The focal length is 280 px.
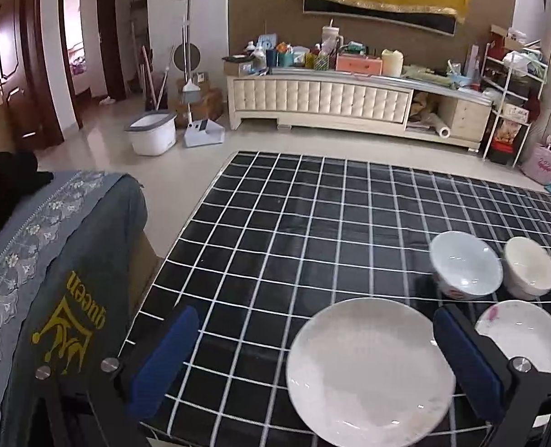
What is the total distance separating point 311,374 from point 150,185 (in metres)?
1.343

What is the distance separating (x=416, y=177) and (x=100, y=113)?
3.296m

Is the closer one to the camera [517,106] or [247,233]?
[247,233]

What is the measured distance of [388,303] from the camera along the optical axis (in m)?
0.297

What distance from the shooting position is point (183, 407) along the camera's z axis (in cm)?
24.4

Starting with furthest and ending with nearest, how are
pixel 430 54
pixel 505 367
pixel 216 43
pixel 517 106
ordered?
pixel 216 43 > pixel 430 54 > pixel 517 106 > pixel 505 367

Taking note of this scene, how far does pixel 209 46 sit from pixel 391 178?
1853mm

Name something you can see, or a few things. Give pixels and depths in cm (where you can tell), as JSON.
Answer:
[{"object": "plain white plate", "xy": [370, 373], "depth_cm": 25.9}, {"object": "white bucket", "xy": [150, 133], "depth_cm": 144.4}, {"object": "TV cabinet", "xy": [323, 100], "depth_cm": 156.0}, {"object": "grey embroidered cover", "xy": [37, 281]}]

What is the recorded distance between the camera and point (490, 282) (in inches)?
11.28

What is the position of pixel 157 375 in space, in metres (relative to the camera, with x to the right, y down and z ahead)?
(-0.042, 0.052, 0.079)

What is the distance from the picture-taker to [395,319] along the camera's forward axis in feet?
0.950

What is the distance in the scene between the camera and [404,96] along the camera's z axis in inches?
56.08

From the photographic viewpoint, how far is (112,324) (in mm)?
546

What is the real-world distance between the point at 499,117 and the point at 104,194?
207.8 cm

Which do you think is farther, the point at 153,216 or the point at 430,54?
the point at 430,54

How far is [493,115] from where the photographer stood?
1317mm

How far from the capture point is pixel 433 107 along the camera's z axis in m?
1.651

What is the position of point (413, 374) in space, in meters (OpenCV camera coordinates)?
(0.148, 0.170, 0.249)
